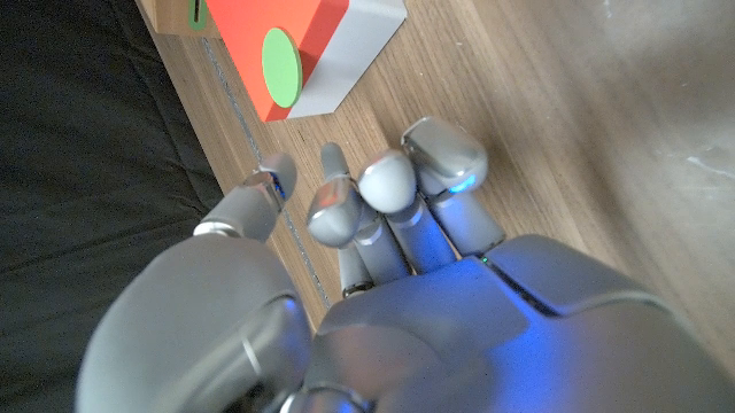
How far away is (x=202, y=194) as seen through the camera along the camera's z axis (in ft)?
2.10

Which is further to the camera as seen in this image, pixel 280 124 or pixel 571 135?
pixel 280 124

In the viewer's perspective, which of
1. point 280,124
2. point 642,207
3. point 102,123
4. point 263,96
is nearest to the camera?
point 642,207

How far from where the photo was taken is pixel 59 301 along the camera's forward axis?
1.559 feet

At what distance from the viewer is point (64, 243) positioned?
0.49m

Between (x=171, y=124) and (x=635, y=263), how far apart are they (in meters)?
0.83

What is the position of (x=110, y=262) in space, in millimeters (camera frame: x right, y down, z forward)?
(-515, 93, 524)

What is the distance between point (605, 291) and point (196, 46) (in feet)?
2.03

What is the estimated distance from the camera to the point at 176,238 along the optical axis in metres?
0.59

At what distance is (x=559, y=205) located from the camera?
162mm

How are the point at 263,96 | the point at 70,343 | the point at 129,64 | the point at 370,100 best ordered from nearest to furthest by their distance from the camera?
the point at 263,96
the point at 370,100
the point at 70,343
the point at 129,64

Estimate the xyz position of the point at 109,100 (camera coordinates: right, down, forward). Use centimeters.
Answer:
(-57.5, -23.6, 58.3)

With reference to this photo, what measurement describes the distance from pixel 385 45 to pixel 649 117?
0.17 metres

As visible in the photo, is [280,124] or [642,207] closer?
[642,207]

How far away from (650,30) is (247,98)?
0.42 metres

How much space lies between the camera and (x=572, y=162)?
0.15m

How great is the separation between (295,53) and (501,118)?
0.14 meters

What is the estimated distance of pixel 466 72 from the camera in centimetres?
17.4

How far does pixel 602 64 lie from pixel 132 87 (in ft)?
2.79

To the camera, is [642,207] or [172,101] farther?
[172,101]

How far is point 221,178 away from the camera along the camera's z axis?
61.3cm

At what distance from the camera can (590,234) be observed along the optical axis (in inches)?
6.12

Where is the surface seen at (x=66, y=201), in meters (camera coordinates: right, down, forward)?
(-0.587, -0.021, 0.508)
